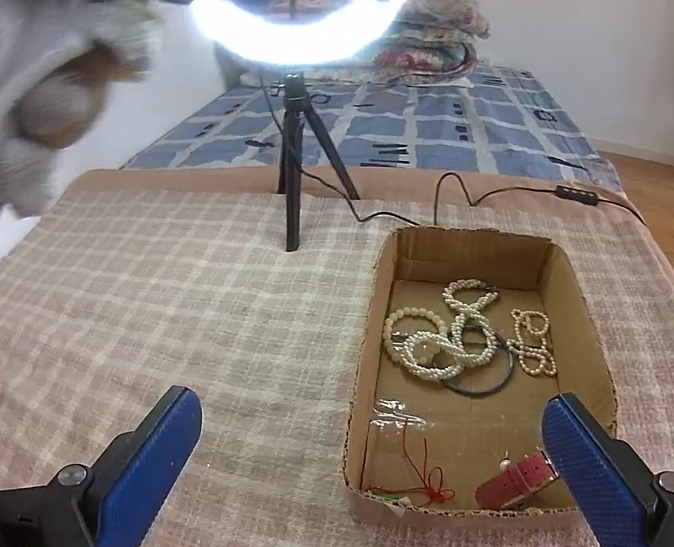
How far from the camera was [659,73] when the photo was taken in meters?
1.181

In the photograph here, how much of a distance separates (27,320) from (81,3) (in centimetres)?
46.4

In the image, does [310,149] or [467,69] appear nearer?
[310,149]

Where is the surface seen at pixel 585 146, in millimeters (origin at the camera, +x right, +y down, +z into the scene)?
(532, -277, 746)

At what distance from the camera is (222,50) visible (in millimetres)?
1124

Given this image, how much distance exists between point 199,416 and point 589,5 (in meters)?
1.785

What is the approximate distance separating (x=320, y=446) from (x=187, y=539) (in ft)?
0.409

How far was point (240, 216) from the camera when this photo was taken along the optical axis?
54.3 centimetres

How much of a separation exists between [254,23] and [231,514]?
45.4cm

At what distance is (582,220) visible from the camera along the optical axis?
1.598ft

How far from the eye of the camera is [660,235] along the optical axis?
1003 millimetres

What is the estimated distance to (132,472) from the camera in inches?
2.83

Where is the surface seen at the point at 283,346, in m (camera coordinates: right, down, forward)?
(-0.049, 0.066, 0.369)

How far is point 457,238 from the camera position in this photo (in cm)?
38.3

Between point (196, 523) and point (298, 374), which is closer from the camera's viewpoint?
point (196, 523)

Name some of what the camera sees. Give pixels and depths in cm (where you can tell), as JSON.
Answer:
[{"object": "cardboard box", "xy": [373, 340]}, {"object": "dark ring bangle", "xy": [489, 384]}, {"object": "checked cloth", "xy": [151, 314], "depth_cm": 40.8}, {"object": "smaller bead strand", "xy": [533, 344]}]

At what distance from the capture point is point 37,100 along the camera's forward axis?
0.311 ft

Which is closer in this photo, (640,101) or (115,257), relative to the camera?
(115,257)
